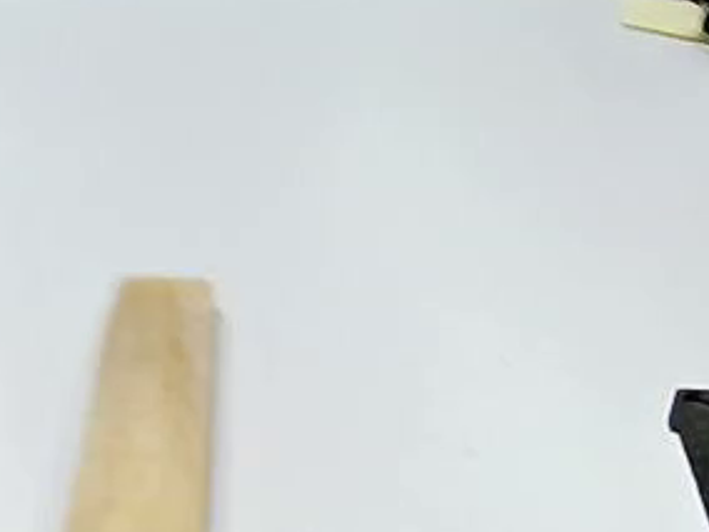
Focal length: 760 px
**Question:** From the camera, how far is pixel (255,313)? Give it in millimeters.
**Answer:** 192 millimeters

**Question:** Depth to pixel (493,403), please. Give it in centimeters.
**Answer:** 18.1 centimeters

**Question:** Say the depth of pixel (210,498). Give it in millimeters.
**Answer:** 151 millimeters

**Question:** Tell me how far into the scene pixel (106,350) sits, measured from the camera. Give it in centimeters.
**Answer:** 16.7 centimeters

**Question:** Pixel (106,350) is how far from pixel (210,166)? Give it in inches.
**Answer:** 3.6 inches

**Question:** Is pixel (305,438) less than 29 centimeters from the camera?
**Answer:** Yes

